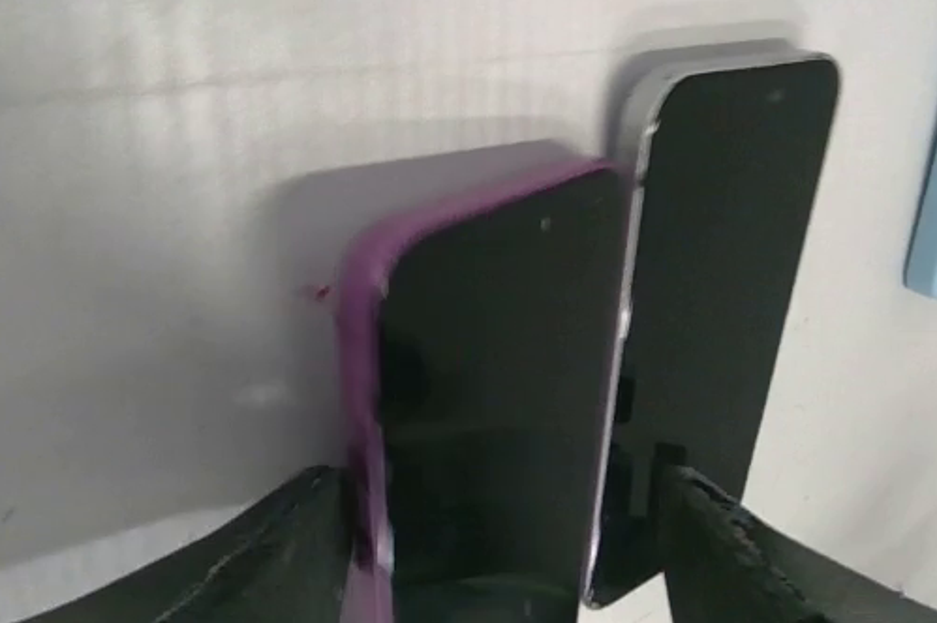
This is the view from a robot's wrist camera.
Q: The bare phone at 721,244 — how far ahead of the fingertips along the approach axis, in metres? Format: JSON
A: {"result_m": 0.068}
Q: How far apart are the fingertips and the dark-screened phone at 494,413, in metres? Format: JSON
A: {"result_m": 0.014}
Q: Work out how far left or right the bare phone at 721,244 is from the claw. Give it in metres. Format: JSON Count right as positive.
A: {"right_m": 0.051}
